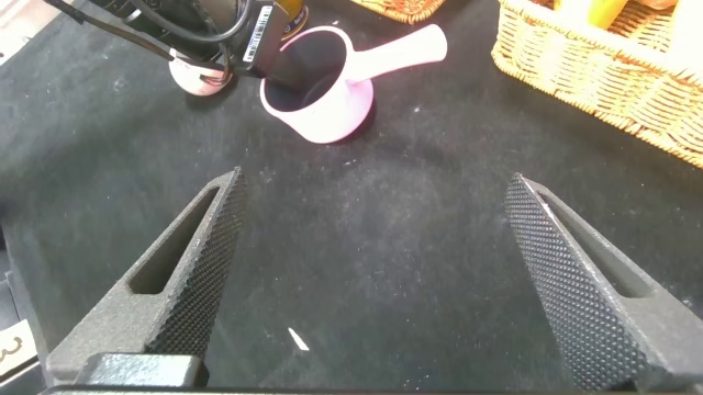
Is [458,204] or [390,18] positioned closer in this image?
[458,204]

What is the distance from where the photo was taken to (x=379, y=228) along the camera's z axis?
28.2cm

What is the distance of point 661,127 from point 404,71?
0.648 ft

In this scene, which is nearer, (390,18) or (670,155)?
(670,155)

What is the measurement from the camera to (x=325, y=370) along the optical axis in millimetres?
254

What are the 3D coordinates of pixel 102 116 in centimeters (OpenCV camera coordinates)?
(-31.5, -10.8, 45.2)

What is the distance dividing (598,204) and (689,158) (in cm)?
6.2

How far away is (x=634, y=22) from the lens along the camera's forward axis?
0.917 feet

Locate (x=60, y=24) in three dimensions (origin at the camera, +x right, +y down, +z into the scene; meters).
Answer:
(-0.479, -0.293, 0.587)

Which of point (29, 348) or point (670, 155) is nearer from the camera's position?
point (670, 155)

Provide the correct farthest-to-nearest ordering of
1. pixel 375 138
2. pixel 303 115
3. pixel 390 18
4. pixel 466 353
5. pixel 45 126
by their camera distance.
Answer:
pixel 45 126
pixel 390 18
pixel 375 138
pixel 303 115
pixel 466 353

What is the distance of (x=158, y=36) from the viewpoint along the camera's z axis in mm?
225

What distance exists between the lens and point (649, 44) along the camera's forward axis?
0.886 feet

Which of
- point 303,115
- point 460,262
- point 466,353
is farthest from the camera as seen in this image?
point 303,115

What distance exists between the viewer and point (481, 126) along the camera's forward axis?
28.8cm

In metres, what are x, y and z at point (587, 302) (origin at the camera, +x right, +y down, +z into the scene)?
(0.055, 0.023, 0.081)

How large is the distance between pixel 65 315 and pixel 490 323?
392 millimetres

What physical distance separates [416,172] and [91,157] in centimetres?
39.3

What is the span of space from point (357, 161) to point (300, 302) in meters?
0.126

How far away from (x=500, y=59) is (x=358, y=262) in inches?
8.15

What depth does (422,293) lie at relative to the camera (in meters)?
0.253

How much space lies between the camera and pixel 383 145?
0.309 metres

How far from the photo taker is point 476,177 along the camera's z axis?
10.77 inches
